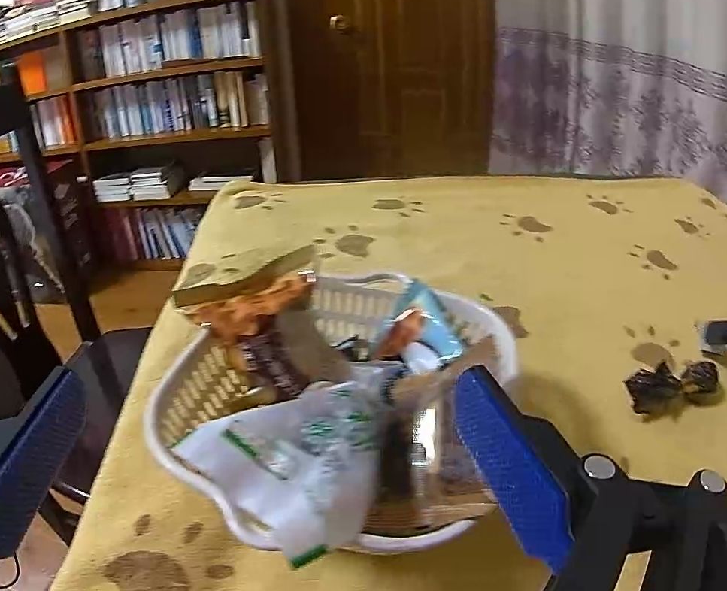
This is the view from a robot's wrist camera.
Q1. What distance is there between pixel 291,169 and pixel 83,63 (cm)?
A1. 97.4 cm

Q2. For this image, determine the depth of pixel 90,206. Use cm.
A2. 168.2 cm

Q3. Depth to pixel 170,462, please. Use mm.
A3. 171 mm

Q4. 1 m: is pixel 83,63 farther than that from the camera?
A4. yes

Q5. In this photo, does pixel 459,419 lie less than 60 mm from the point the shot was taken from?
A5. no

